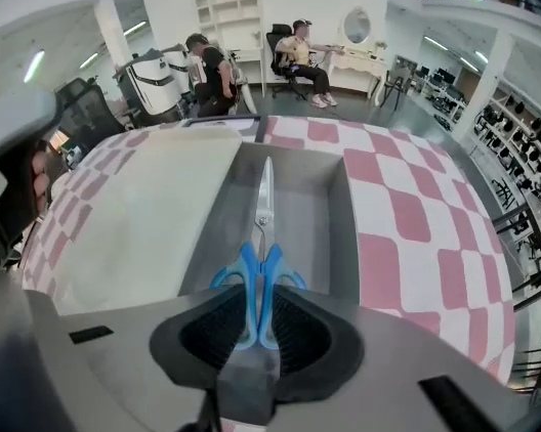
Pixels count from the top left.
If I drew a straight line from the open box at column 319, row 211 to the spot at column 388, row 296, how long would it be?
roughly 0.125m
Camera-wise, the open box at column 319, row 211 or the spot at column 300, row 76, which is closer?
The open box at column 319, row 211.
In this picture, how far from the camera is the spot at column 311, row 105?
1.856m or so.
